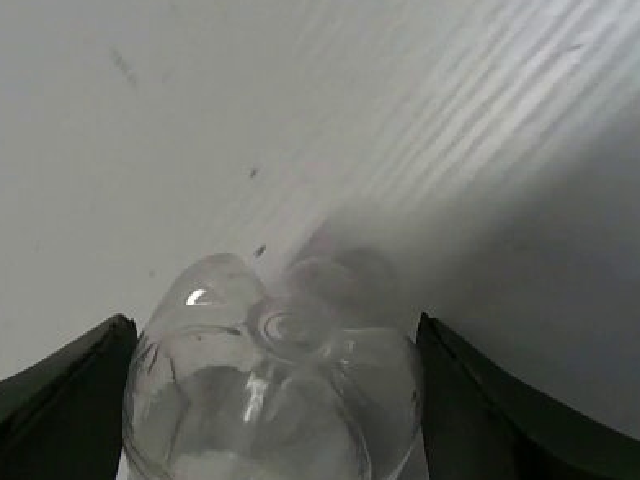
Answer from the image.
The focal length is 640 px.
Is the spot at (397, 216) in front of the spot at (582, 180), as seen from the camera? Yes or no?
no
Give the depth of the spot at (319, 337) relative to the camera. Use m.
0.130 metres
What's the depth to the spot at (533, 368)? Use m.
0.140 metres
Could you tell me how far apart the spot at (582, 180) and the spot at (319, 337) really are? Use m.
0.060 metres
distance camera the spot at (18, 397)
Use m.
0.094 metres
